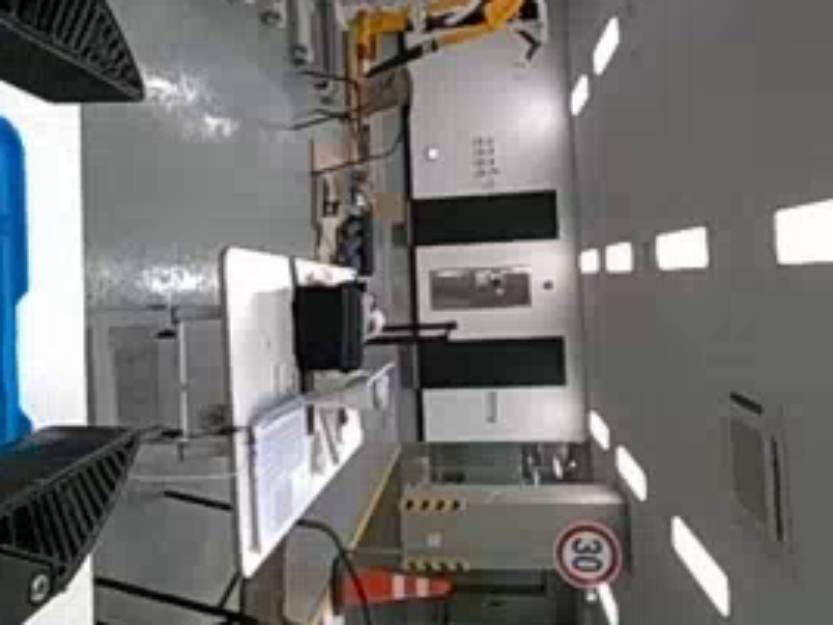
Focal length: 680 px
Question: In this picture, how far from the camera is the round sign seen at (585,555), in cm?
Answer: Around 488 cm

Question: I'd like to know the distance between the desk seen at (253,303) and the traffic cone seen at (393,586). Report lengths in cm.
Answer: Around 416 cm

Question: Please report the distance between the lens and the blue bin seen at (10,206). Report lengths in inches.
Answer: Around 18 in

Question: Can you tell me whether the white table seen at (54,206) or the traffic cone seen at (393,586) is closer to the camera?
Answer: The white table

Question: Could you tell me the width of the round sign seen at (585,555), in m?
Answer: Around 0.45 m

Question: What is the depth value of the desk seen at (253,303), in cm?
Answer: Around 133 cm

